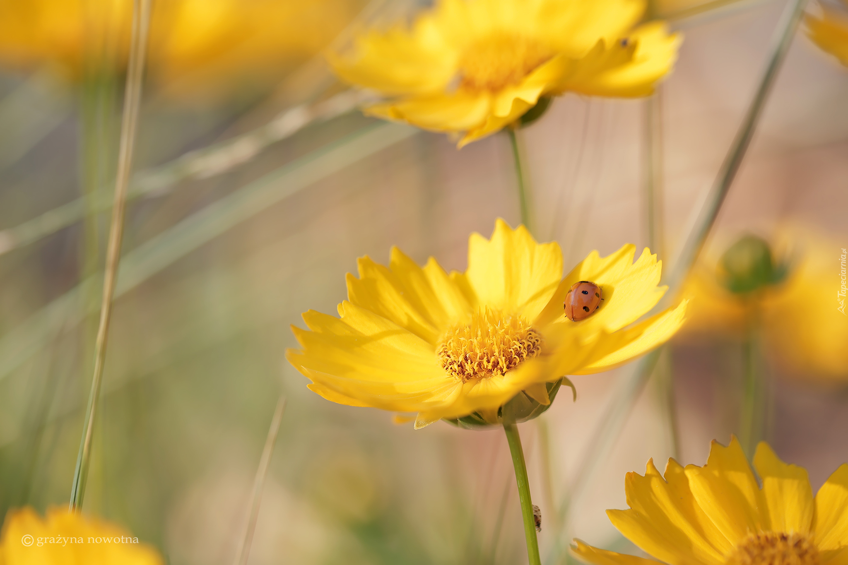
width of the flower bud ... 1.0 centimeters
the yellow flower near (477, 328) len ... 4.6 centimeters
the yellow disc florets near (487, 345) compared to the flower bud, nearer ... the yellow disc florets
